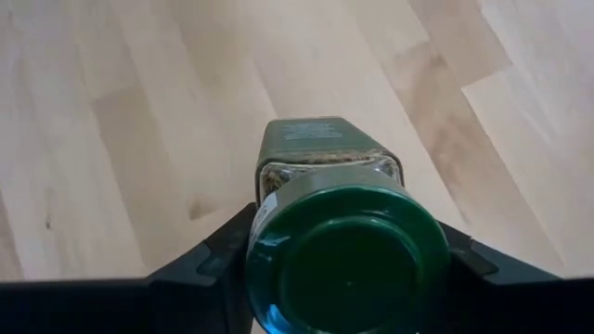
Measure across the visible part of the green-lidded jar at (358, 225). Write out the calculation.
Real span ≈ 4.1 cm
Edge pixels: (252, 225), (438, 225)
Apparent span = 438 − 252 = 186 px
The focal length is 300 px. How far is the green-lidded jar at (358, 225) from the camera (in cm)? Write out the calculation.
Depth = focal length × real span / apparent span = 300 × 4.1 / 186 = 6.6 cm
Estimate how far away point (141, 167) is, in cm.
24.5
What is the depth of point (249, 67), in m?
0.252
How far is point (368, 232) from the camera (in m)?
0.062
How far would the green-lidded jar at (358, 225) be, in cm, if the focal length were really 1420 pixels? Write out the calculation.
Depth = focal length × real span / apparent span = 1420 × 4.1 / 186 = 31.3 cm
